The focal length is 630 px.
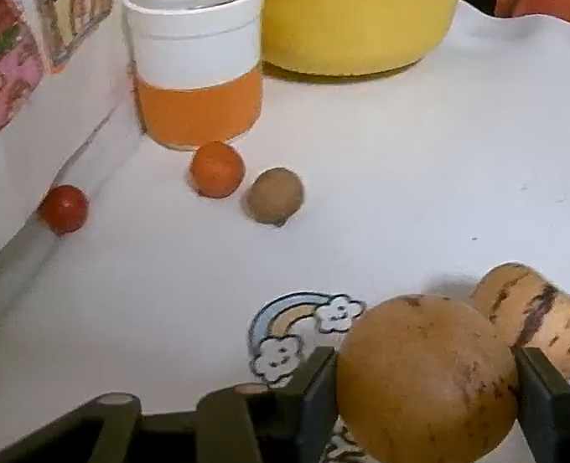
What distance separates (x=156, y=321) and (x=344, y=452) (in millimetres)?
103

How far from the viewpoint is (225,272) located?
11.52 inches

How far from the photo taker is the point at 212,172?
32.8 cm

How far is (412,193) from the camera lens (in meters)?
0.332

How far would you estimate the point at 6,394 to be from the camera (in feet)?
0.780

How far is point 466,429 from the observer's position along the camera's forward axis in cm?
12.6

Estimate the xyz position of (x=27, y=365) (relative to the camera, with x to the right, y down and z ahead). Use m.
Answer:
(-0.115, 0.057, 0.251)

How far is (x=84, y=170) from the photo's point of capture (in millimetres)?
341

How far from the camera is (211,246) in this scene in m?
0.308

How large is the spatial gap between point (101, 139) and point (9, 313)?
12.5 centimetres

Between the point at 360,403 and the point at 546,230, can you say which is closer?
the point at 360,403

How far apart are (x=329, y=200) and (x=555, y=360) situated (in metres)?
0.165

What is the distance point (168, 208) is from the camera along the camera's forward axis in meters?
0.333

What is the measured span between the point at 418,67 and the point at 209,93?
18.5 cm

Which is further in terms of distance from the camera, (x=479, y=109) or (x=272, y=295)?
(x=479, y=109)

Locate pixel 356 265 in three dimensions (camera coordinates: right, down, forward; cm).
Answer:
(3.3, 1.6, 29.0)

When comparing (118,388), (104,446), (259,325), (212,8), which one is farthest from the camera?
(212,8)

